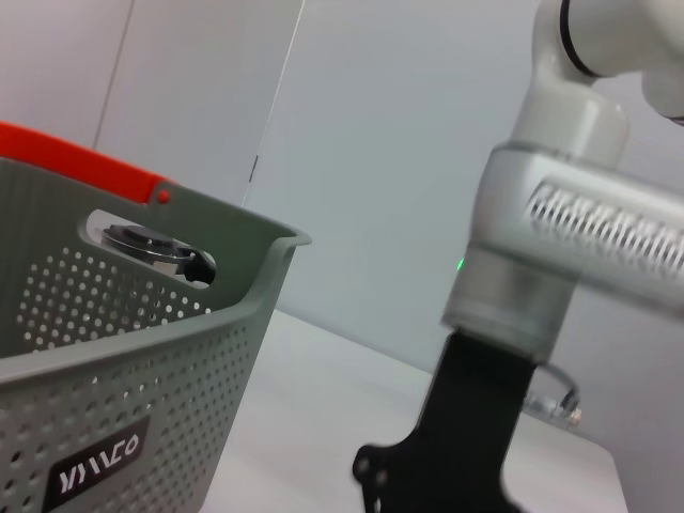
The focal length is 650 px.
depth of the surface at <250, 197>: 1.01 m
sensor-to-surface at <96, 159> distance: 0.47 m
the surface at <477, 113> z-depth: 0.89 m
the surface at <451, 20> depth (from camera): 0.89 m
